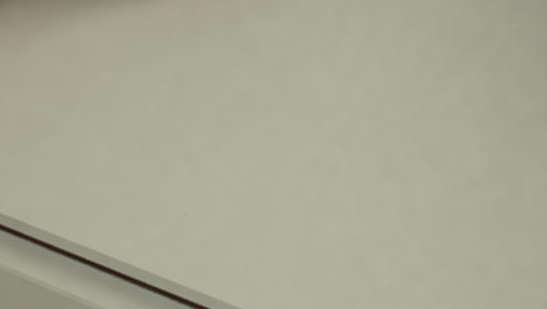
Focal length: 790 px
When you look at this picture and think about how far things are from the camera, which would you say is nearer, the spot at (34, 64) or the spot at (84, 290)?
The spot at (84, 290)
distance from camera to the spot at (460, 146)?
Approx. 25.7 cm
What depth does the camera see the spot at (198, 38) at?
Approx. 31.1 cm
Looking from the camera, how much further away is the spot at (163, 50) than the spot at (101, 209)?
Approx. 5.8 cm
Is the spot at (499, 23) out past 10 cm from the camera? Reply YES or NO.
YES
